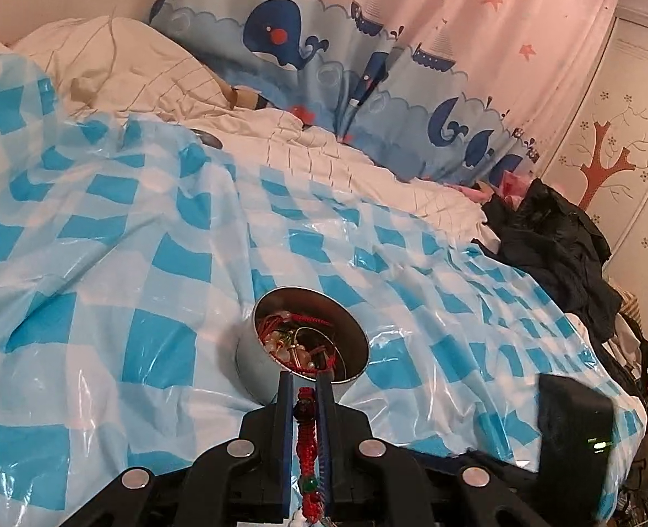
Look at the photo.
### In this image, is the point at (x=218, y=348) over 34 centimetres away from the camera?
no

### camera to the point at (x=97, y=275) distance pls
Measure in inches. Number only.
8.9

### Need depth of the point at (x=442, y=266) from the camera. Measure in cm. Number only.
58.1

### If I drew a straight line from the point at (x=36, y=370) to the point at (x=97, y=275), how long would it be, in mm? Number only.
98

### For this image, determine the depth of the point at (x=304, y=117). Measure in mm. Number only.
1071

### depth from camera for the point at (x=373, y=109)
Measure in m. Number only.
1.096

